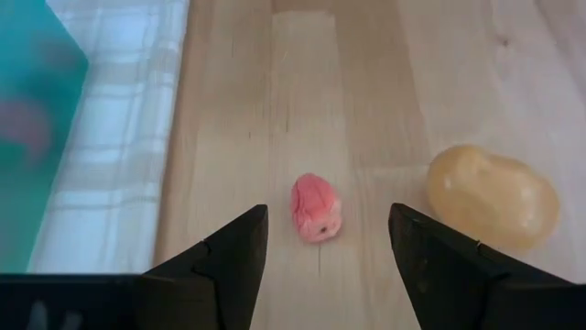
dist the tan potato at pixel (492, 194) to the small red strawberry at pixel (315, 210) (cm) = 7.8
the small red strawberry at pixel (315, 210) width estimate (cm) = 2.5
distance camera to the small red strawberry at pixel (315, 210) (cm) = 14.4
